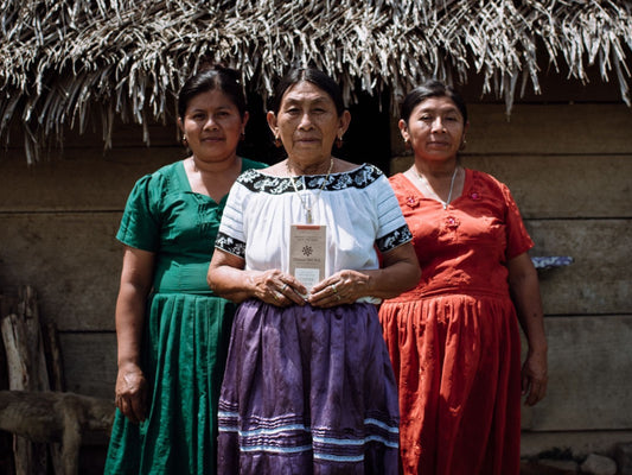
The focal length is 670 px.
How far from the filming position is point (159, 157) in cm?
344

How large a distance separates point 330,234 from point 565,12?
6.16 ft

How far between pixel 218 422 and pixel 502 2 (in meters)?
2.20

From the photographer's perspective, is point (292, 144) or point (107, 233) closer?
point (292, 144)

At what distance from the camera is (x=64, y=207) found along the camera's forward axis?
11.2 ft

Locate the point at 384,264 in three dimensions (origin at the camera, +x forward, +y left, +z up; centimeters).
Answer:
(184, -19, -7)

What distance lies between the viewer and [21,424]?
290 centimetres

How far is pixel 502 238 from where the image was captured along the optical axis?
91.9 inches

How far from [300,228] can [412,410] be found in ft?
2.92

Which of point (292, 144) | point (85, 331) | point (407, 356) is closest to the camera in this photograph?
point (292, 144)

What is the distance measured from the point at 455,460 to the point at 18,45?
2.54m

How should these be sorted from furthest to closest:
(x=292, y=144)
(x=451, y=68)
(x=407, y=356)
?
(x=451, y=68) → (x=407, y=356) → (x=292, y=144)

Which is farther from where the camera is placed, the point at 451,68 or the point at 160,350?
the point at 451,68

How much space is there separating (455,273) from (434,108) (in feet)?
1.92

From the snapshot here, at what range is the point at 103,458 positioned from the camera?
3363 mm

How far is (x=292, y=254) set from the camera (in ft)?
5.55

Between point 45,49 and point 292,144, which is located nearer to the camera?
point 292,144

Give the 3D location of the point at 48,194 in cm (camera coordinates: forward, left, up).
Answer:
(343, 139, 22)

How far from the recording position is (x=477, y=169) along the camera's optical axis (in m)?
3.27

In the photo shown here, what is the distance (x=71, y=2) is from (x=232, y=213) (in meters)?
2.01

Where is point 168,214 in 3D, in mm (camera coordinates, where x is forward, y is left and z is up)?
(2023, 448, 70)

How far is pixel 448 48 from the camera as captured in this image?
9.21 feet

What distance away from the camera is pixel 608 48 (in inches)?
109
